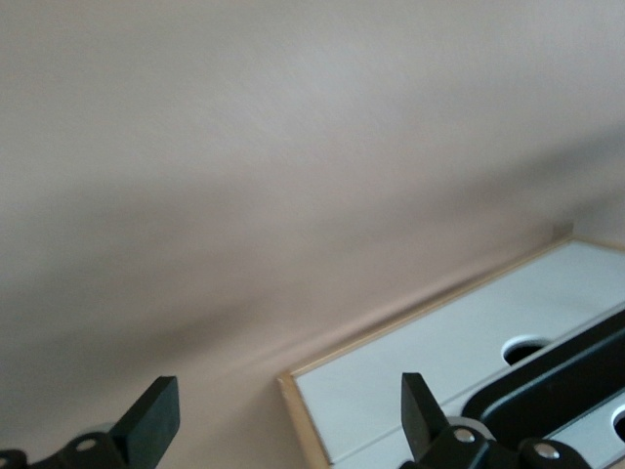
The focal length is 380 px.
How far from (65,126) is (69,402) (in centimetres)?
20.5

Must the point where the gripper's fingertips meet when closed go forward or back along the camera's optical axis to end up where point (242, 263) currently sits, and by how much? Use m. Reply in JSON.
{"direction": "forward", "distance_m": 0.142}

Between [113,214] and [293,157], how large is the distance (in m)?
0.138

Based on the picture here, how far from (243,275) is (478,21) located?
29.2cm

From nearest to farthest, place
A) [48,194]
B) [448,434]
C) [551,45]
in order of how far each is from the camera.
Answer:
[448,434] → [48,194] → [551,45]

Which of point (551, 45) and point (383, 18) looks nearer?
point (383, 18)

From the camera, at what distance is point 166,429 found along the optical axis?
0.138m

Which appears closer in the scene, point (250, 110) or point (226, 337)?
point (250, 110)

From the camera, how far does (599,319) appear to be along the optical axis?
0.952ft

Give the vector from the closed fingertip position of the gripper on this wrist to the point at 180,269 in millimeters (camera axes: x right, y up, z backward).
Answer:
(-94, 39, -128)

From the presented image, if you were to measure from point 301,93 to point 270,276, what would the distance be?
0.483 ft

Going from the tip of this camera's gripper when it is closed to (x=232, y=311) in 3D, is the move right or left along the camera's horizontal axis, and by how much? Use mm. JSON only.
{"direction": "left", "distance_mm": 58}

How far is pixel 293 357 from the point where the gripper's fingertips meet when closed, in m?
0.184

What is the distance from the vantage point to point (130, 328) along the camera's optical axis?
0.291 m

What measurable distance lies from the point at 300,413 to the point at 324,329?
7.7 cm

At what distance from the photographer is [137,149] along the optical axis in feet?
0.861

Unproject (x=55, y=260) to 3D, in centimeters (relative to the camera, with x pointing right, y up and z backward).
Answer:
(-18.2, -1.5, -26.3)

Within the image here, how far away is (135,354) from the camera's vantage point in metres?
0.297

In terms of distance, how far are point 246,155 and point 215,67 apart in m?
0.064

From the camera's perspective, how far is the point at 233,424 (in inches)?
13.34

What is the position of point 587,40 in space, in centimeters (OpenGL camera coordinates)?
(26.0, 18.9, -35.9)

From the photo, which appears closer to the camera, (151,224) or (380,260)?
(151,224)

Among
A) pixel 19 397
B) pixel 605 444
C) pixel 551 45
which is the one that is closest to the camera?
pixel 605 444

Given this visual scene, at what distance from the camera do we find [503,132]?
0.355m

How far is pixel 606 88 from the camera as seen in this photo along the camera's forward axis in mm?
381

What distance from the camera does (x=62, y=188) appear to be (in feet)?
0.834

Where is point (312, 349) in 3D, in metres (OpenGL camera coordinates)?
(-0.003, -0.101, -0.346)
